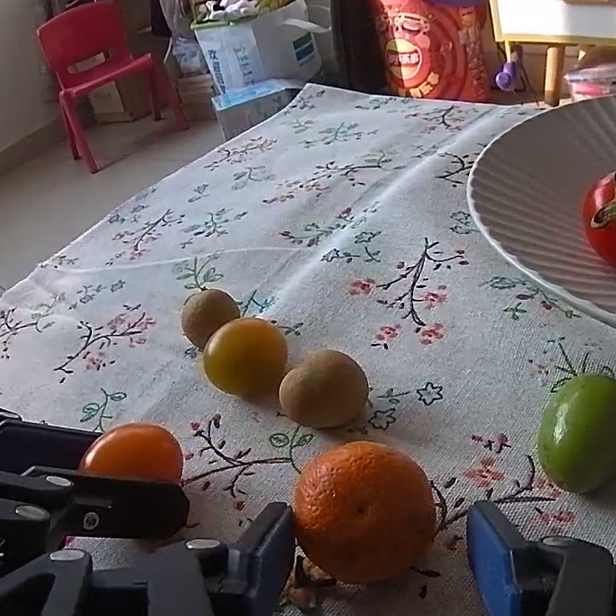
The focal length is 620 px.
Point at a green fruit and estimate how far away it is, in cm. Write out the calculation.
Location: (588, 432)
Edges: (558, 486), (613, 377)
Size in the image = sqrt((613 - 558)^2 + (486 - 377)^2) = 122 px
Actual size ≈ 3.3 cm
Depth = focal length * actual size / size in the image = 620 * 3.3 / 122 = 16.8 cm
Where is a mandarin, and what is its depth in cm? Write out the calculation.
Location: (364, 510)
Edges: (355, 442), (375, 583)
Size in the image = sqrt((375 - 355)^2 + (583 - 442)^2) = 142 px
Actual size ≈ 3.5 cm
Depth = focal length * actual size / size in the image = 620 * 3.5 / 142 = 15.3 cm
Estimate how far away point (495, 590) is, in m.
0.103
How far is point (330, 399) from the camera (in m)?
0.191
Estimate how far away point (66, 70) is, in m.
1.618
